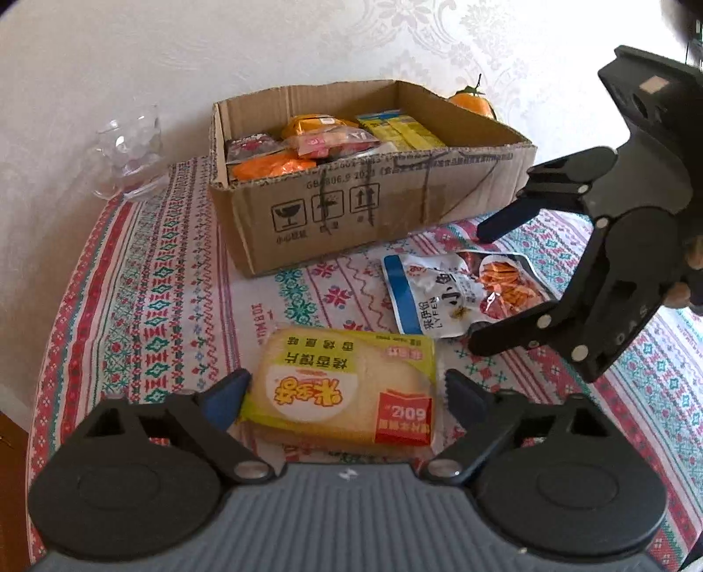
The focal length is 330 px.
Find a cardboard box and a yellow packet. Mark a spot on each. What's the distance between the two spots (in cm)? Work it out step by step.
Cardboard box: at (340, 205), depth: about 19.7 cm
Yellow packet: at (362, 388), depth: about 12.8 cm
Difference across the image: about 9.3 cm
Depth difference = 19.7 - 12.8 = 6.9 cm
Distance = sqrt(difference across the image^2 + depth difference^2) = sqrt(9.3^2 + 6.9^2) = 11.6 cm
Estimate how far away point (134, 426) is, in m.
0.066
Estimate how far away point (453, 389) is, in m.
0.122
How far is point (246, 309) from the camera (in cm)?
19.6
